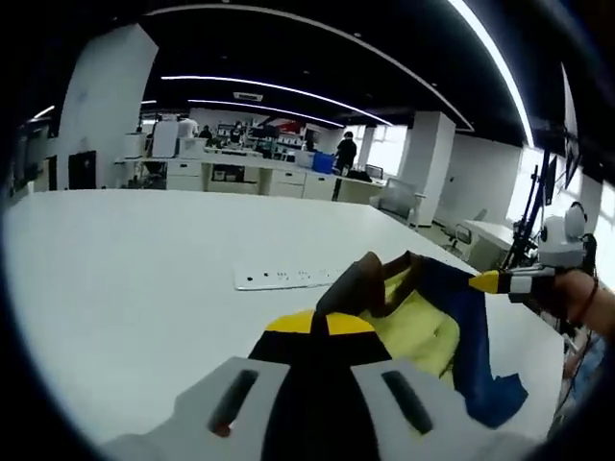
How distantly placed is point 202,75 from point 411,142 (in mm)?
5140

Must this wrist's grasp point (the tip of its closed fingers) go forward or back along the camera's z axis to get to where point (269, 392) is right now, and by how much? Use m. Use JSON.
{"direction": "back", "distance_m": 0.078}

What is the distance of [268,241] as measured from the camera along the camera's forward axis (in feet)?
1.573

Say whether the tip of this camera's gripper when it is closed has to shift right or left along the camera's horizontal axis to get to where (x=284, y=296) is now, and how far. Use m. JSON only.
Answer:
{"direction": "left", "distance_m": 0.049}

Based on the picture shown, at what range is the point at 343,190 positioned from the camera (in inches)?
144.56

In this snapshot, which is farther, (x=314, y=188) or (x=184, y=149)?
(x=314, y=188)

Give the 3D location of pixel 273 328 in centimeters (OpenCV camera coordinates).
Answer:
(-2.2, 5.2, 9.1)

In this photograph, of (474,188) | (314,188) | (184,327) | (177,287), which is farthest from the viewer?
(474,188)

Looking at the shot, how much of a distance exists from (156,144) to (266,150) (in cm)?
403.3

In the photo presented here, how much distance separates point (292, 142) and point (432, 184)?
3930mm

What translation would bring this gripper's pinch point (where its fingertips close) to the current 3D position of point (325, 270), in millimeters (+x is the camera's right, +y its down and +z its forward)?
(20, 42, 289)

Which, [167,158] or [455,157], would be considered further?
[455,157]

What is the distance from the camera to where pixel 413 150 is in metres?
4.044

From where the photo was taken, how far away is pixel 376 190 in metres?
3.032

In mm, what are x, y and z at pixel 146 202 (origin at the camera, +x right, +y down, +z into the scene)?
(-587, -81, 512)

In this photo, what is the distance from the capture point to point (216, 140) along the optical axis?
14.215ft

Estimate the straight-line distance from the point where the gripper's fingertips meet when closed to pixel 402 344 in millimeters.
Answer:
143

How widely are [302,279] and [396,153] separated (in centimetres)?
576.5

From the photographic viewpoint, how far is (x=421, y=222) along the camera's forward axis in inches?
162.53

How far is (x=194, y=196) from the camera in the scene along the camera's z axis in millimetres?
670

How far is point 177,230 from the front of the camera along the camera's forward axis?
41.6 centimetres

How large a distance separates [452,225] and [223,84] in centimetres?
705.1

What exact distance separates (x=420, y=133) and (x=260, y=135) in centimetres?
424.5

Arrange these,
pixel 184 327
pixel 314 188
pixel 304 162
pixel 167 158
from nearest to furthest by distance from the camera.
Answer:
pixel 184 327, pixel 167 158, pixel 314 188, pixel 304 162

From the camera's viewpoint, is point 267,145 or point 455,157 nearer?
point 455,157

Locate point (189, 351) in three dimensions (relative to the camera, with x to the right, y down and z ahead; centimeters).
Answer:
(-15.0, 14.9, 16.9)

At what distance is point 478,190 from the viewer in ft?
11.808
